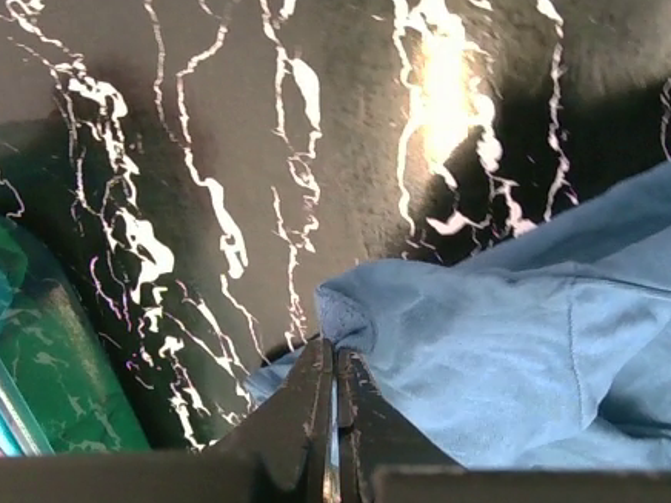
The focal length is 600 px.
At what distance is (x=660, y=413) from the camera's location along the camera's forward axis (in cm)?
23.7

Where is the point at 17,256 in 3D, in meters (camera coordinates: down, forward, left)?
(0.003, 0.329, 0.174)

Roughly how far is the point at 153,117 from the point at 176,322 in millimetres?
116

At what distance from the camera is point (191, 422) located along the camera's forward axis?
1.227 ft

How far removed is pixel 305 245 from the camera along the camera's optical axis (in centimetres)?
27.7

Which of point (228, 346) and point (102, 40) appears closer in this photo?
point (102, 40)

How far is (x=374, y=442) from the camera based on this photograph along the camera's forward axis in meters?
0.084

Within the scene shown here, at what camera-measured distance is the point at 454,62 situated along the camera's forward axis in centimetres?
21.5

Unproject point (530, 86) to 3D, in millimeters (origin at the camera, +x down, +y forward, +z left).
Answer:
(-57, 209, -68)

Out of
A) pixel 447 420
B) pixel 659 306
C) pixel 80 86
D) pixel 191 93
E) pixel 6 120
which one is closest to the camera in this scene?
pixel 659 306

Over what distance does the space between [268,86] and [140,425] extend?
10.09 inches

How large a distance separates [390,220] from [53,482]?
0.226 metres

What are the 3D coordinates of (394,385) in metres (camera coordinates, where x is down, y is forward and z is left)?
(0.047, 0.206, -0.021)

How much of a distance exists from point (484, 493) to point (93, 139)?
30.0cm

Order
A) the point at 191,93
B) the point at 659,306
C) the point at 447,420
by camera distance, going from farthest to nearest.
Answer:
the point at 191,93
the point at 447,420
the point at 659,306

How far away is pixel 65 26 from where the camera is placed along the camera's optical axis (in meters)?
0.272

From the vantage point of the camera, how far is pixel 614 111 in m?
0.202

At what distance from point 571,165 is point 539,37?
0.046 meters

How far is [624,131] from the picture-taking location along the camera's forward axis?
0.203 m

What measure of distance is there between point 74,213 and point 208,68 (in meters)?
0.126

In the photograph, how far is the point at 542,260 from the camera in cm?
21.4

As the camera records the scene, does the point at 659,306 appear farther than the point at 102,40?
No

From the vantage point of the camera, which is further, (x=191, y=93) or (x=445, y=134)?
(x=191, y=93)
